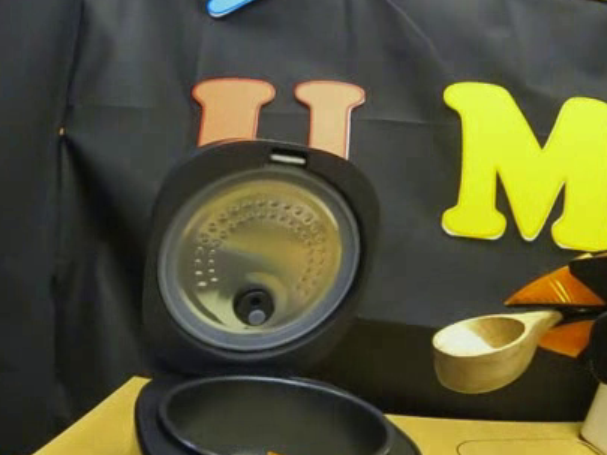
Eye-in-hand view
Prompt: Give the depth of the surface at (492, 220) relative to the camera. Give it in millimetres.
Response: The depth is 758 mm.

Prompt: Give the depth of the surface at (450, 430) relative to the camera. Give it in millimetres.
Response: The depth is 701 mm.

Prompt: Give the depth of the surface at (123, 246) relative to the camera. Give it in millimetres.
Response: The depth is 844 mm.

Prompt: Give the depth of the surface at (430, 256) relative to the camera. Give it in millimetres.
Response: The depth is 771 mm.

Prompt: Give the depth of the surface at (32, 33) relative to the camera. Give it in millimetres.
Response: The depth is 798 mm.

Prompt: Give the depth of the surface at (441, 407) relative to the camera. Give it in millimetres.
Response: The depth is 774 mm.

